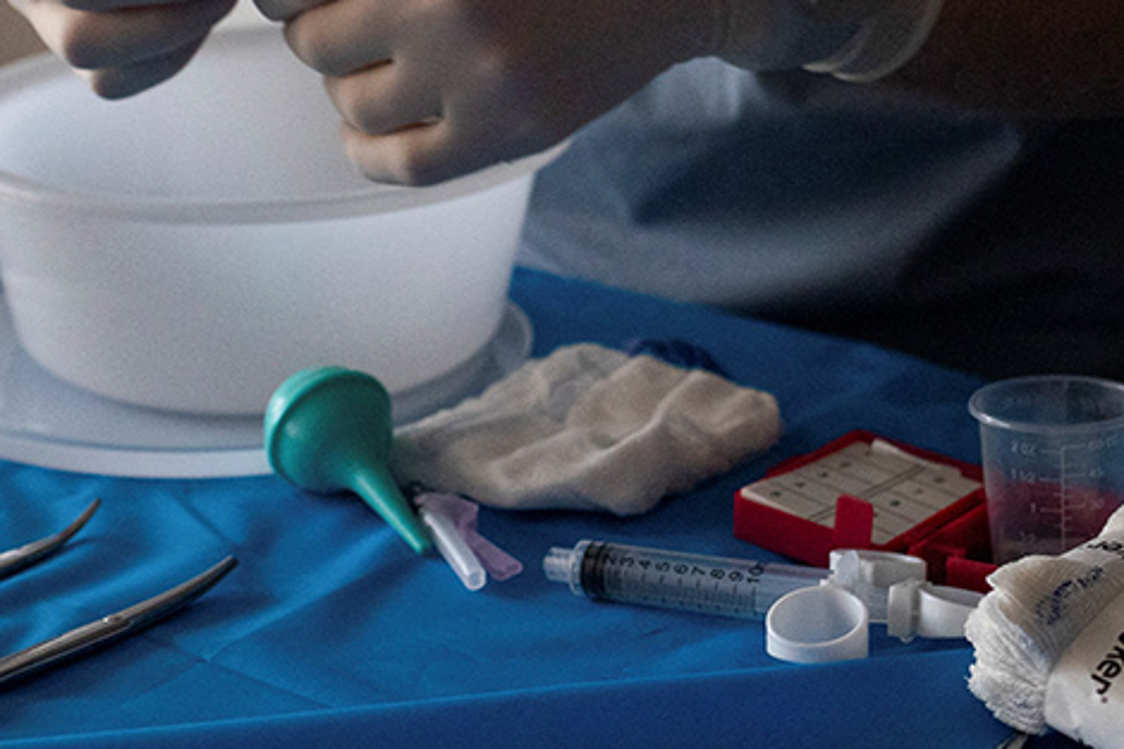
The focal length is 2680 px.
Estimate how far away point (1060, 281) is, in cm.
115.8
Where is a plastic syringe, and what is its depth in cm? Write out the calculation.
Pixel: (675, 577)
Edges: (541, 565), (826, 580)
Span in the image = sqrt((826 - 541)^2 + (580 - 565)^2) = 285 px
Real span ≈ 8.9 cm
Depth = focal length * real span / span in the image = 2680 * 8.9 / 285 = 83.7 cm
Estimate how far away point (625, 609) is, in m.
0.841
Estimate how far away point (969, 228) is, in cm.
114.7
